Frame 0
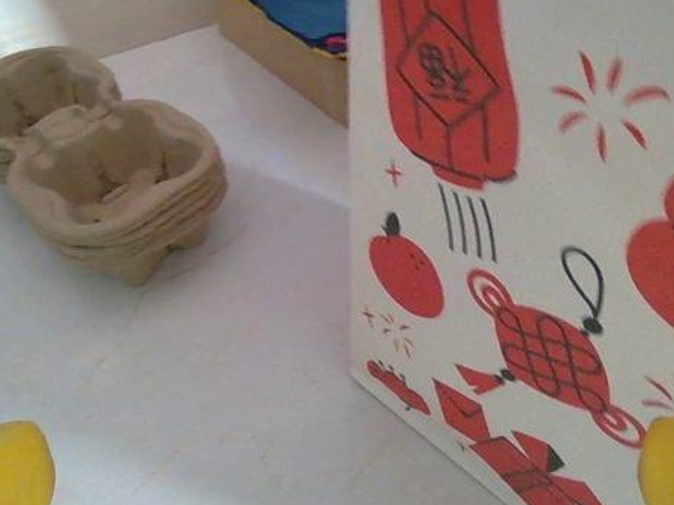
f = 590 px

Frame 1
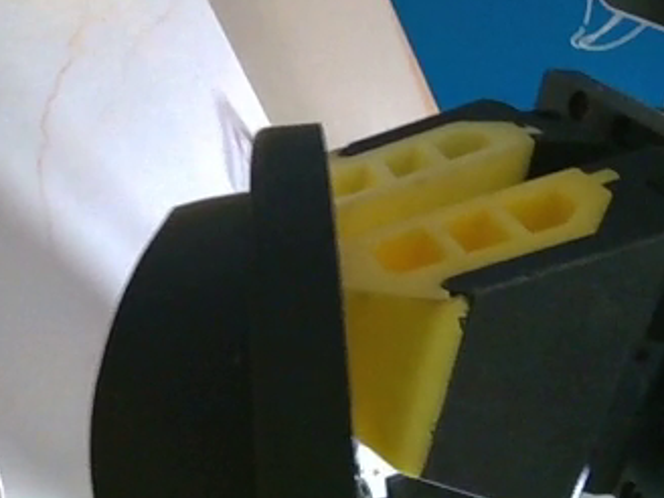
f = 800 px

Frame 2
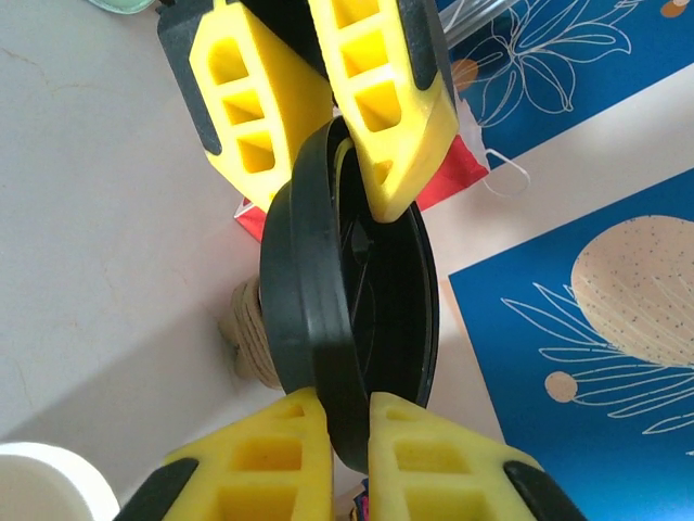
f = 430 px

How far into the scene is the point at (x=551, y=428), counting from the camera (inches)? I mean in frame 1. 5.3 inches
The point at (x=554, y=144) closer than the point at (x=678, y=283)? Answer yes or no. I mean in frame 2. no
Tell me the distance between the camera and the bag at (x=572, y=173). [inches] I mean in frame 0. 5.1 inches
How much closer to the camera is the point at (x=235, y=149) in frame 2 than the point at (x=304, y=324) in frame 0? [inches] 8.5 inches
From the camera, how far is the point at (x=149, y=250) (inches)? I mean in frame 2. 14.8 inches
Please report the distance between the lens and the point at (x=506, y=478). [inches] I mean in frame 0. 9.5 inches
